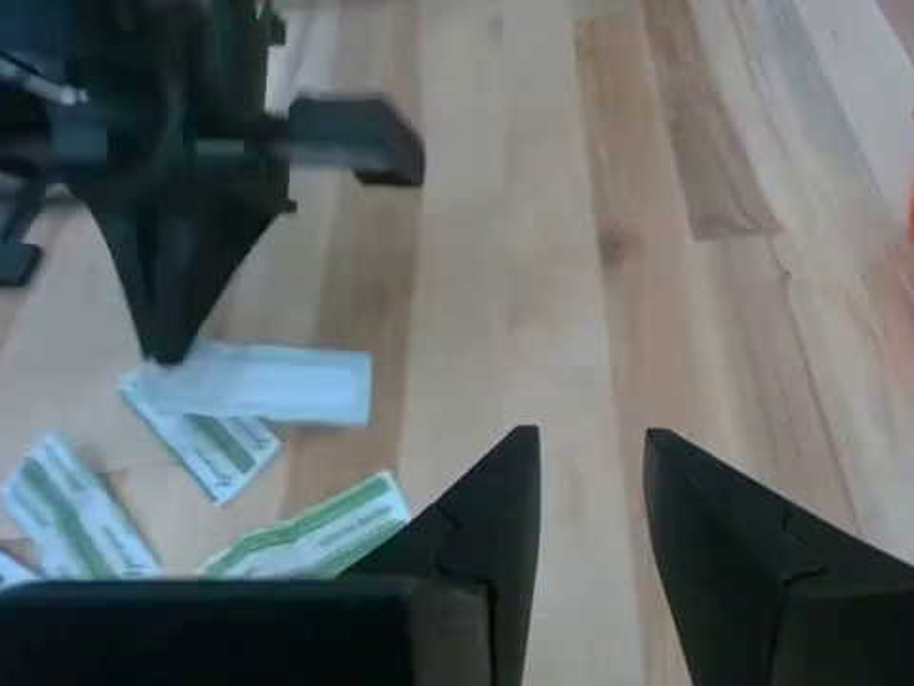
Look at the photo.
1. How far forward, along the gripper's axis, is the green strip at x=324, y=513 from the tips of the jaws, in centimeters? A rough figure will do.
10
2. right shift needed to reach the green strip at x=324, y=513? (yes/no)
no
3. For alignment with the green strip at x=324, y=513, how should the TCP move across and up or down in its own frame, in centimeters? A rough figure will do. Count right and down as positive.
[-9, 9]
